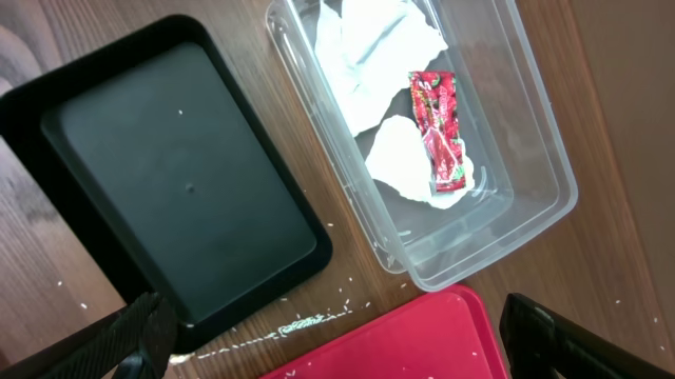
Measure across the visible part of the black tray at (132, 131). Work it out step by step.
True span ≈ 28.3 cm
Edge pixels: (87, 55), (246, 315)
Apparent span = √((246 - 87)² + (315 - 55)²) = 305 px
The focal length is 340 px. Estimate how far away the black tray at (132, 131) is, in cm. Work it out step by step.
Distance = focal length · true span / apparent span = 340 · 28.3 / 305 = 31.5 cm
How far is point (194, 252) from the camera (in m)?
0.35
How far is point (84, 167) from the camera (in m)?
0.32
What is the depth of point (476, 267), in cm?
30.5
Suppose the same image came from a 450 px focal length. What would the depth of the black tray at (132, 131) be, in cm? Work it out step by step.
Distance = focal length · true span / apparent span = 450 · 28.3 / 305 = 41.8 cm
